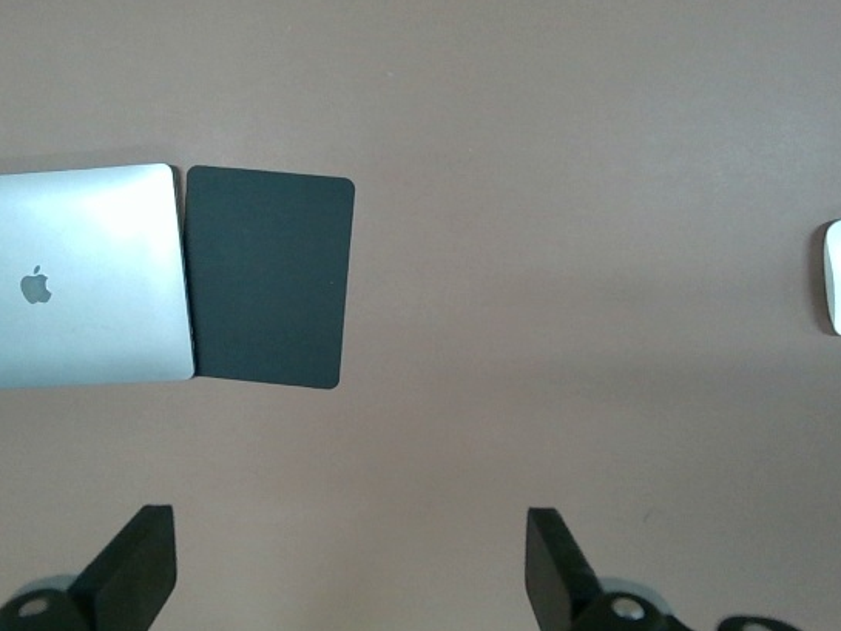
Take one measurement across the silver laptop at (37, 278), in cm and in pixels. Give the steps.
Real span ≈ 21.2 cm
Edges: (30, 173), (45, 385)
Apparent span = √((45 − 30)² + (385 − 173)²) = 213 px
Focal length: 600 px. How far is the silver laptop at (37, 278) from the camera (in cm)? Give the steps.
Depth = focal length × real span ÷ apparent span = 600 × 21.2 ÷ 213 = 59.7 cm
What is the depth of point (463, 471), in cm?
60.9
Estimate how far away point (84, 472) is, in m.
0.625
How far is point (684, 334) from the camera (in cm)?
58.1
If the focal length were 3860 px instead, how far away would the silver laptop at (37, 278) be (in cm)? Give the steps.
Depth = focal length × real span ÷ apparent span = 3860 × 21.2 ÷ 213 = 384.2 cm
